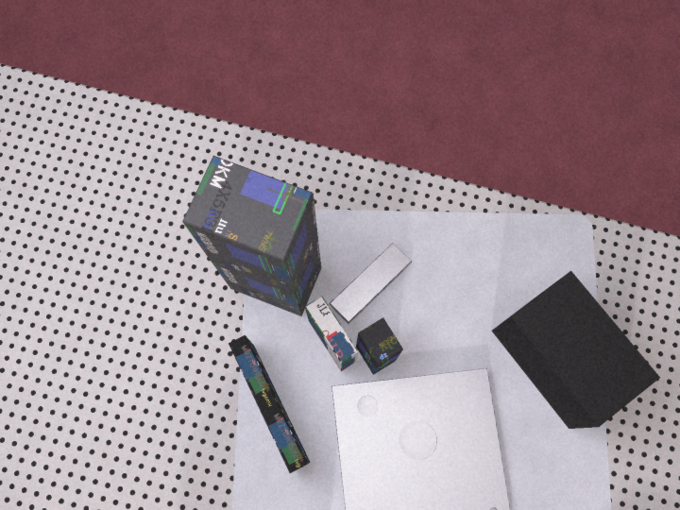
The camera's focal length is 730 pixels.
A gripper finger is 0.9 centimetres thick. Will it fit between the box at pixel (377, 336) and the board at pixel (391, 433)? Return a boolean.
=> False
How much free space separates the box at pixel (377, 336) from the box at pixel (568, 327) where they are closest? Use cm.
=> 8.4
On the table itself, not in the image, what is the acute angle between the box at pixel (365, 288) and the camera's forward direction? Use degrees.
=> 46
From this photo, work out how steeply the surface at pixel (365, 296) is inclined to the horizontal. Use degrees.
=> 1
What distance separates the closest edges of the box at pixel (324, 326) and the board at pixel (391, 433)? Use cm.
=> 1.1
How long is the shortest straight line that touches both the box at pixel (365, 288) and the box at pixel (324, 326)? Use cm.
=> 0.7
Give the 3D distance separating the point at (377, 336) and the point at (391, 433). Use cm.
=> 9.8
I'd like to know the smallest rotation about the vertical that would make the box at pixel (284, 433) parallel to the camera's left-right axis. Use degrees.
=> 63
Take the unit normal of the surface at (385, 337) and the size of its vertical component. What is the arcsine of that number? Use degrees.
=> 90
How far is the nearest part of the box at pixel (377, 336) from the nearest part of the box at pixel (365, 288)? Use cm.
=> 1.9
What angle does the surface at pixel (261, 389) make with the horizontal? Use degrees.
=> 0
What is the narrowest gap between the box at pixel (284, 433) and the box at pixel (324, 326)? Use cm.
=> 4.9
